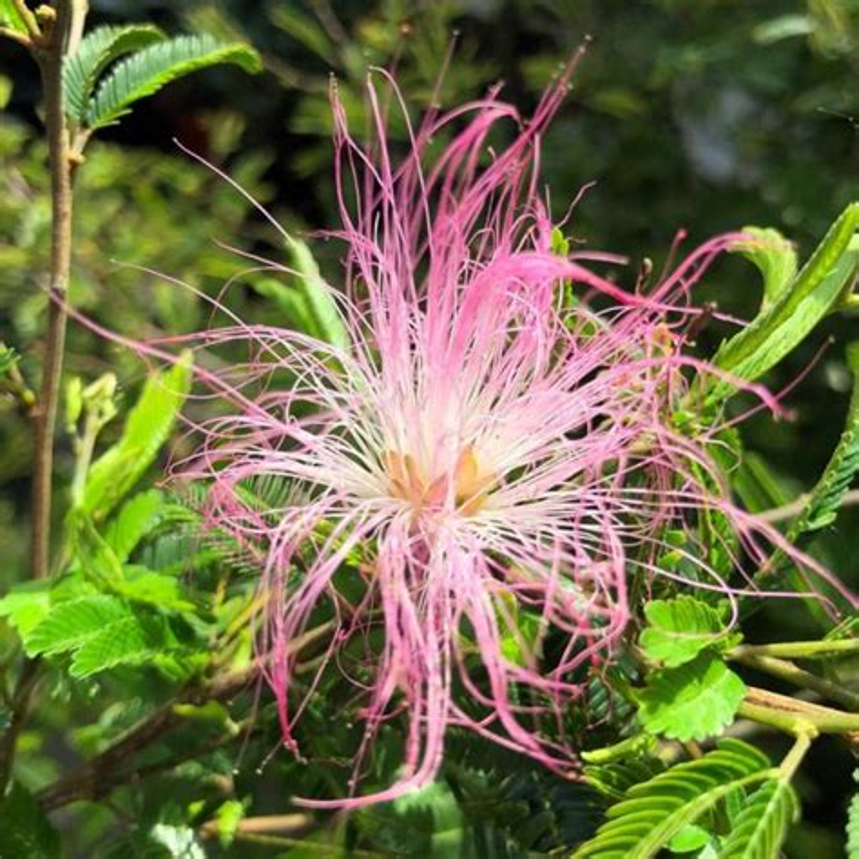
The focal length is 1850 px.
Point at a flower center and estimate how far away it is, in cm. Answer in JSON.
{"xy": [441, 484], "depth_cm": 15.9}
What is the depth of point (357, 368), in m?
0.170
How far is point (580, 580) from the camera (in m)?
0.154
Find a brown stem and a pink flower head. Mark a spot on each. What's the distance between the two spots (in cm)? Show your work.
Brown stem: pixel (151, 733), depth ≈ 17.4 cm
Pink flower head: pixel (468, 450), depth ≈ 16.2 cm
Gap in the image plane ≈ 4.0 cm
Depth gap = 17.4 − 16.2 = 1.2 cm
Distance = √(gap in the image plane² + depth gap²) = √(4.0² + 1.2²) = 4.2 cm
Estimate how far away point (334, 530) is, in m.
0.155
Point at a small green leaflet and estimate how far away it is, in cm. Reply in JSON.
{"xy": [160, 73], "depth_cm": 17.6}
